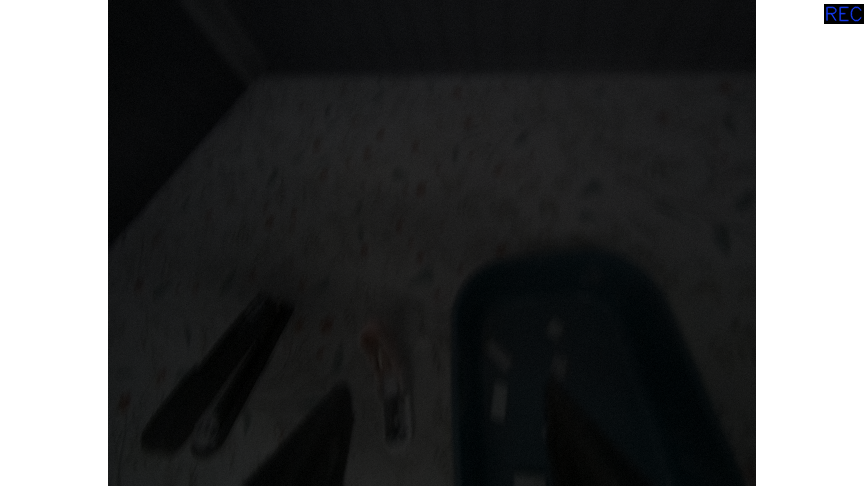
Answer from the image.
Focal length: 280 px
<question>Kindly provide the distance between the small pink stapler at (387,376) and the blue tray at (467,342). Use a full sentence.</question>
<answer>The estimated distance from the blue tray at (467,342) to the small pink stapler at (387,376) is 84 millimetres.</answer>
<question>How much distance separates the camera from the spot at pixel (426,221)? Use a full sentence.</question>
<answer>Seen from the camera, the spot at pixel (426,221) lies at a depth of 371 millimetres.</answer>
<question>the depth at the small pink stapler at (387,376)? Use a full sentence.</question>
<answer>In this image, the depth of the small pink stapler at (387,376) is roughly 273 millimetres.</answer>
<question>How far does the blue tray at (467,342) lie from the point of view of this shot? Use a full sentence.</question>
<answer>The blue tray at (467,342) has a depth from the camera of 250 millimetres.</answer>
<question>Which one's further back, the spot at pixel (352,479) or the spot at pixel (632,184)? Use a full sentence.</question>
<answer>Of the spot at pixel (352,479) and the spot at pixel (632,184), the more remote from the camera is the spot at pixel (632,184).</answer>
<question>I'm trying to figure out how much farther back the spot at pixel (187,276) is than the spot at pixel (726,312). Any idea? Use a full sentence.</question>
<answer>The additional distance from the camera to the spot at pixel (187,276), beyond the spot at pixel (726,312), is 193 millimetres.</answer>
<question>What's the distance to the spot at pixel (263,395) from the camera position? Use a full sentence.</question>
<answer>The spot at pixel (263,395) has a depth from the camera of 322 millimetres.</answer>
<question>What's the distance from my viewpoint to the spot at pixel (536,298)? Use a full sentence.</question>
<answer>The scene depth at the spot at pixel (536,298) is 283 millimetres.</answer>
